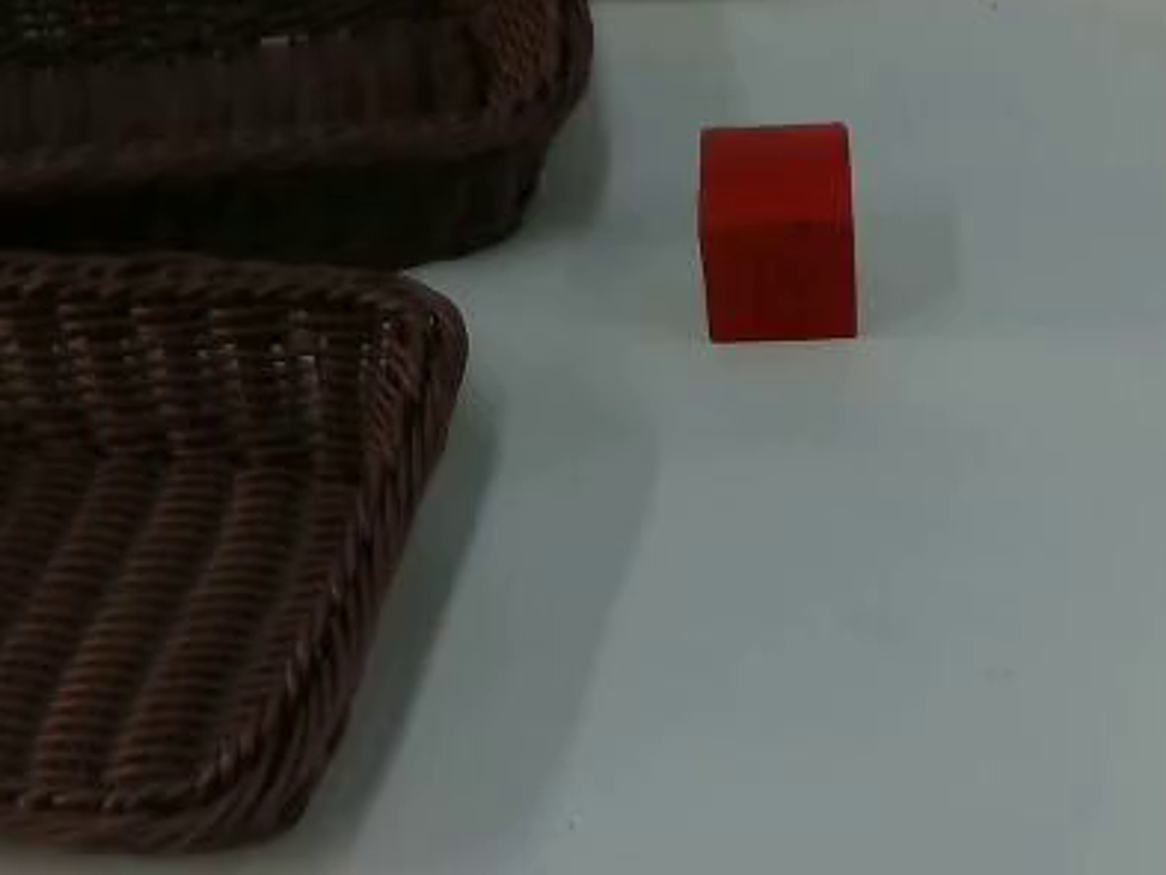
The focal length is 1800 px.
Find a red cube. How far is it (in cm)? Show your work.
Pixel: (772, 200)
Edges: (774, 130), (781, 340)
Apparent span = sqrt((781 - 774)^2 + (340 - 130)^2) = 210 px
True span: about 6.6 cm
Depth = focal length * true span / apparent span = 1800 * 6.6 / 210 = 56.6 cm
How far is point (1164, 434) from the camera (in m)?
0.555
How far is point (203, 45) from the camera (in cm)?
69.6
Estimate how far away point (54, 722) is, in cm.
48.8
